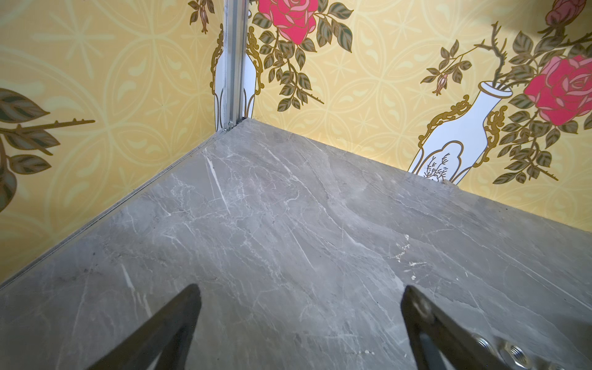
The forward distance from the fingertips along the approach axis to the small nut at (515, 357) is 4.7 centimeters.
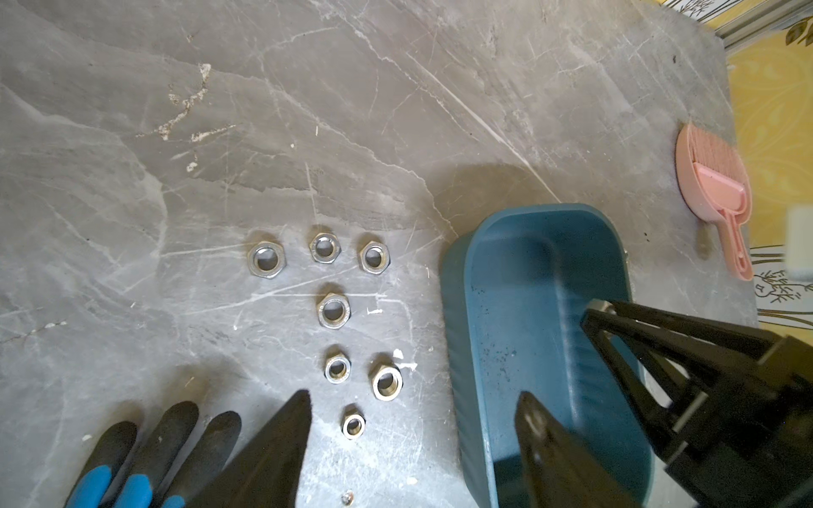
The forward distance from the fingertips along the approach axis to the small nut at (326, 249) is 13.7 centimeters.
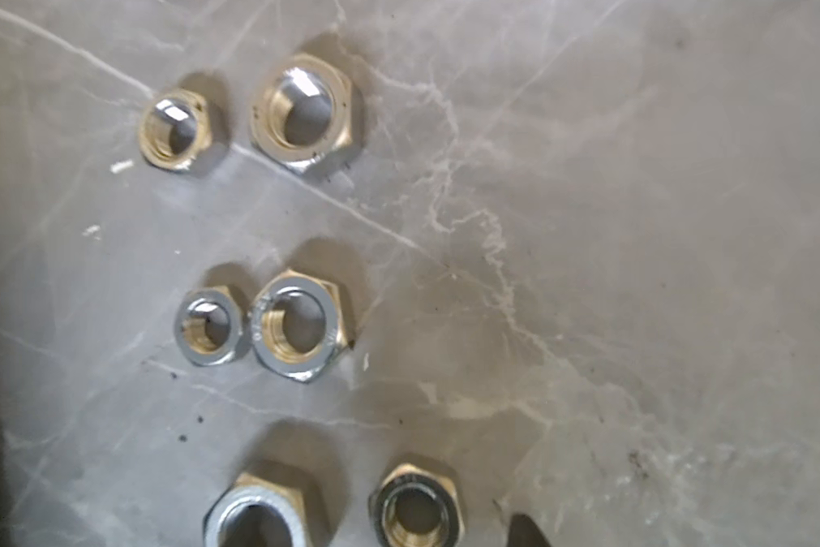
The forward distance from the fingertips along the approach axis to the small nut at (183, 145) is 7.2 centimeters.
